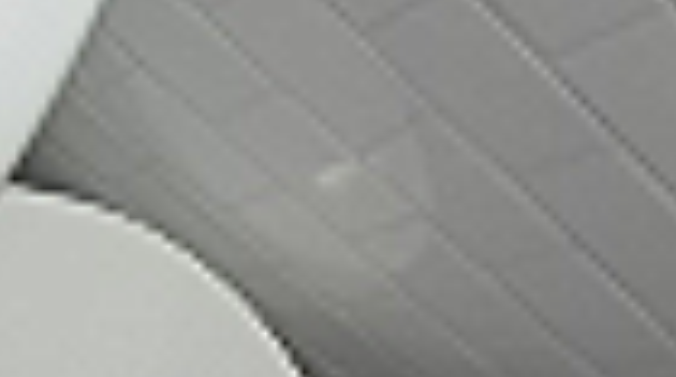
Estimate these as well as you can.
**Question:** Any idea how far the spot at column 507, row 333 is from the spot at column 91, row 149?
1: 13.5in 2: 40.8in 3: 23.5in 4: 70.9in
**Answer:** 1

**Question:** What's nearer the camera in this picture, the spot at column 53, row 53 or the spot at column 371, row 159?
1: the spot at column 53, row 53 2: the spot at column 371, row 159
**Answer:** 1

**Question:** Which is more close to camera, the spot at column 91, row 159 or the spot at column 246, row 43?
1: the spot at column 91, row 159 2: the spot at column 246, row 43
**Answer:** 2

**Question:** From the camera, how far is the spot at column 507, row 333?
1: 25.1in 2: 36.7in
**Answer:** 1

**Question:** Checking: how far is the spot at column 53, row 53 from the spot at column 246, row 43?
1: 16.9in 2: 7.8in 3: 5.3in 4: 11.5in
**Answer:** 4

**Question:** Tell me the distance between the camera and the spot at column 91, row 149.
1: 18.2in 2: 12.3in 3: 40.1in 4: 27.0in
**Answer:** 4

